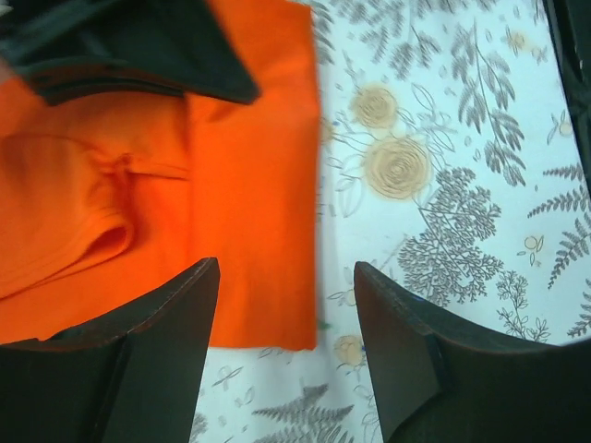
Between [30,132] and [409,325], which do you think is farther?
[30,132]

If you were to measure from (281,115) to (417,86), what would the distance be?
9.1 centimetres

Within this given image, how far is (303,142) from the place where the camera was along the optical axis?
218mm

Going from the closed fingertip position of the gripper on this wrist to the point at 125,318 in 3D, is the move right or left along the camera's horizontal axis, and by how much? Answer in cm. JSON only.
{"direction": "left", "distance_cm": 3.7}

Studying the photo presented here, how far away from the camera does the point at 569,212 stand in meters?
0.213

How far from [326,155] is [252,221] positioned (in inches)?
2.58

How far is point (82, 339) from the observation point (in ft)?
0.226

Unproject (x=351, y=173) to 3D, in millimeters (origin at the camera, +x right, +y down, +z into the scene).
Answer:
(40, -32, 230)

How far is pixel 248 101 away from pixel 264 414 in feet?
0.628

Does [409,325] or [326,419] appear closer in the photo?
[409,325]

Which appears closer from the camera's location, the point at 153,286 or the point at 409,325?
the point at 409,325

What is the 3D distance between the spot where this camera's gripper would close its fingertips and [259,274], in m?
0.065

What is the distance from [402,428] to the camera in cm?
8.8

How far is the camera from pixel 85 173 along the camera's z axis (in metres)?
0.220

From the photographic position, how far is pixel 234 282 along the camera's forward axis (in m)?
0.210

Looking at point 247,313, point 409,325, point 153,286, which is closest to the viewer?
point 409,325

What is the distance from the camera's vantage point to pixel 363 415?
0.705 feet

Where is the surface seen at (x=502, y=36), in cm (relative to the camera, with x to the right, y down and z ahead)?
(13.7, -12.0, 22.8)

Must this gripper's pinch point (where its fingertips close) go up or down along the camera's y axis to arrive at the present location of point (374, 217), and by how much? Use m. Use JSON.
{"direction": "up", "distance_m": 0.023}

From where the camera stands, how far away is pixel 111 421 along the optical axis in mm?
66

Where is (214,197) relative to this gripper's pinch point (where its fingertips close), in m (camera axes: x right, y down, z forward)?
(-0.042, -0.034, 0.064)

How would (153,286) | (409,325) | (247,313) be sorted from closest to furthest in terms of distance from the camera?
(409,325) → (247,313) → (153,286)

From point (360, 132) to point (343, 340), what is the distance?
0.130m

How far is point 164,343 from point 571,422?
7.9cm

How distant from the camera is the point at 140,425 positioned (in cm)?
7.6

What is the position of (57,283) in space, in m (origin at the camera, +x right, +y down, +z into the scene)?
(-0.152, 0.039, 0.236)

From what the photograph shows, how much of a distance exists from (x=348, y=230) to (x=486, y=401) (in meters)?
0.172
